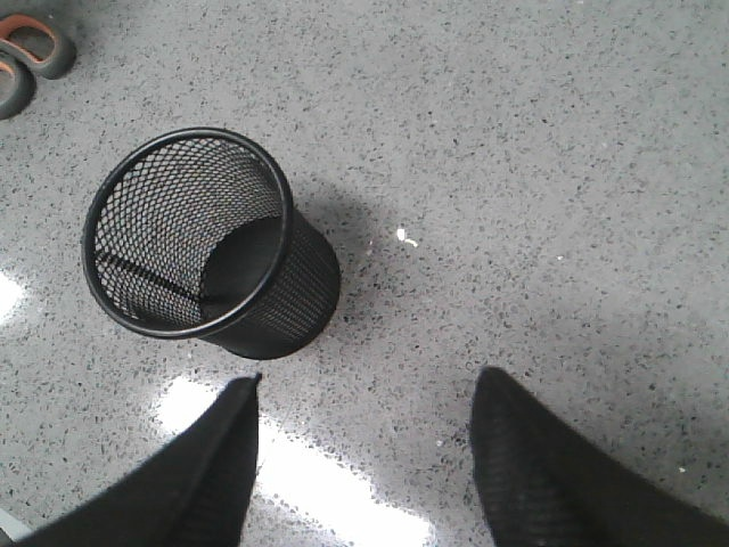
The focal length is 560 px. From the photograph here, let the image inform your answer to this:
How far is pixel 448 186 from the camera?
310 mm

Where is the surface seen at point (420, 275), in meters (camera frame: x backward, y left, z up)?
(-0.298, -0.028, -0.007)

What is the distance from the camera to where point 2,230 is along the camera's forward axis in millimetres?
355

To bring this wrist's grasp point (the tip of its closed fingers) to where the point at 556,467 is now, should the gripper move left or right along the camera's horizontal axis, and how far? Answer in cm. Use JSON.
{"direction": "right", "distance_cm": 2.5}

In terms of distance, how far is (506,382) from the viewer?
104 millimetres

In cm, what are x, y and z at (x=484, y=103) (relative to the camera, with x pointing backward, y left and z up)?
(-32.2, -6.6, 9.1)

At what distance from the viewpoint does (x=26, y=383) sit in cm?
32.1

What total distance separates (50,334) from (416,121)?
24.6 cm

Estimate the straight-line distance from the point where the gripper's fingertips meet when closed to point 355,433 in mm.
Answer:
171

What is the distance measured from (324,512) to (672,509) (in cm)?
23.2

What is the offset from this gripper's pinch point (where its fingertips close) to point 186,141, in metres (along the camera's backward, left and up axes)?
(-0.125, 0.080, 0.083)

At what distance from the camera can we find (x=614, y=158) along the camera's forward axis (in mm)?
298

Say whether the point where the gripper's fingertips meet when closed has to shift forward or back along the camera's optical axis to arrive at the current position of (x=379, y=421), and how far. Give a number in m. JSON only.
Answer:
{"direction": "forward", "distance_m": 0.162}

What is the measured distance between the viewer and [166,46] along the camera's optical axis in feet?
1.235

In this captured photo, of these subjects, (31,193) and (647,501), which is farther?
(31,193)

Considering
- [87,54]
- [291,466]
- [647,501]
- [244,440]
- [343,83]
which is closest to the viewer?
[647,501]

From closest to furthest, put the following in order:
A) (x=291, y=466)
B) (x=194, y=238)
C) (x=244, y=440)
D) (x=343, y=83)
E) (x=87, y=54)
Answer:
1. (x=244, y=440)
2. (x=291, y=466)
3. (x=194, y=238)
4. (x=343, y=83)
5. (x=87, y=54)

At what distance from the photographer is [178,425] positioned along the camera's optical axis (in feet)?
0.974

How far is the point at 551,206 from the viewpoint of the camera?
0.296 metres

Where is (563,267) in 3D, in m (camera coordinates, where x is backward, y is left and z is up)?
(-0.285, -0.099, -0.003)

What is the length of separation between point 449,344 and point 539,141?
12.3 cm

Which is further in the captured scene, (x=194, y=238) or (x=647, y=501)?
(x=194, y=238)

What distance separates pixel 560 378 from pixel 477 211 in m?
0.096

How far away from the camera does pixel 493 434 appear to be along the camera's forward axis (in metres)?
0.099

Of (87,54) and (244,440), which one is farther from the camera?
(87,54)

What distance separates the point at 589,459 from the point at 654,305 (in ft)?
0.726
